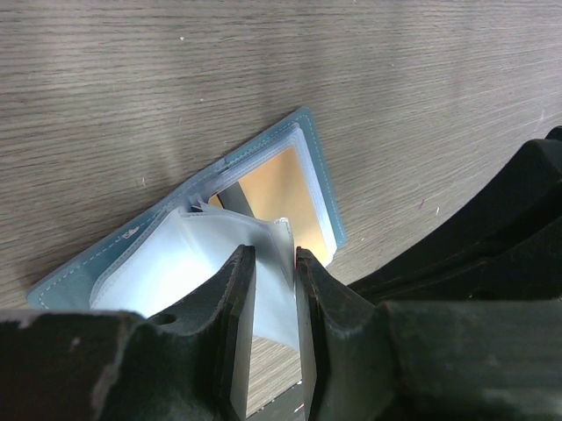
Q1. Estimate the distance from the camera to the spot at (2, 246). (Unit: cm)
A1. 12.7cm

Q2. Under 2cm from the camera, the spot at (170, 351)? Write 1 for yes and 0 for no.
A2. 0

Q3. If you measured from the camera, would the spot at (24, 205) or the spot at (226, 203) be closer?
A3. The spot at (24, 205)

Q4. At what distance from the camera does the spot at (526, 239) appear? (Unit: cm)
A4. 10.6cm

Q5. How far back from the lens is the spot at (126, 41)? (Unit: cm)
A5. 13.1cm

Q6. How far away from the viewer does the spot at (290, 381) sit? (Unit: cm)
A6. 27.3cm

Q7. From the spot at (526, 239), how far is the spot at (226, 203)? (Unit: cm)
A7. 12.5cm

